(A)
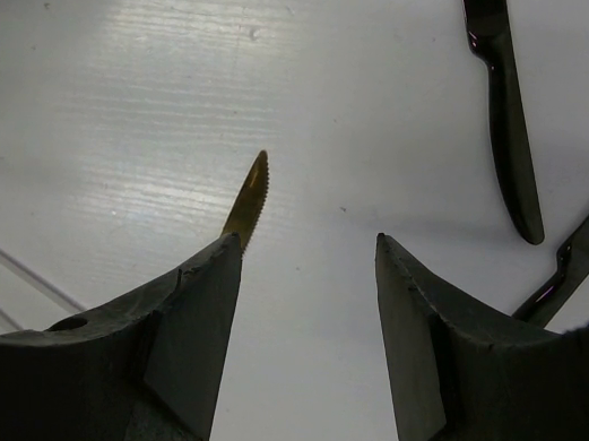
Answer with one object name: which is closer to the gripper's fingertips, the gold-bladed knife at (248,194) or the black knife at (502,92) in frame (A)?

gold-bladed knife

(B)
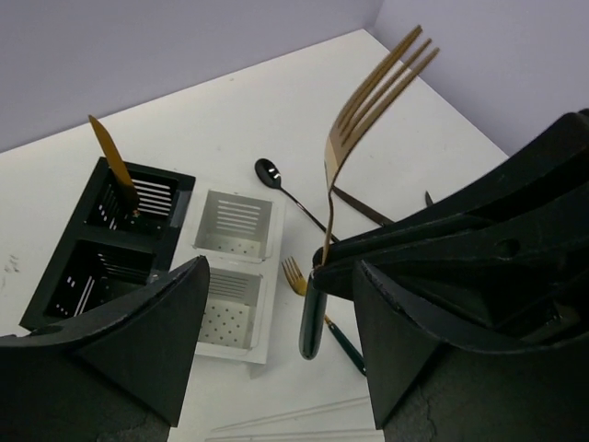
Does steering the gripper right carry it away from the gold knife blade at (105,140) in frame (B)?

Yes

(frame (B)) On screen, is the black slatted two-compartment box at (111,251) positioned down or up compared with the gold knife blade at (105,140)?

down

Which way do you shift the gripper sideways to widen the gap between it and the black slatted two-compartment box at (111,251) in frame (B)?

right

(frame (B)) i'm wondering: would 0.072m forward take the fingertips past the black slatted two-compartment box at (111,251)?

No

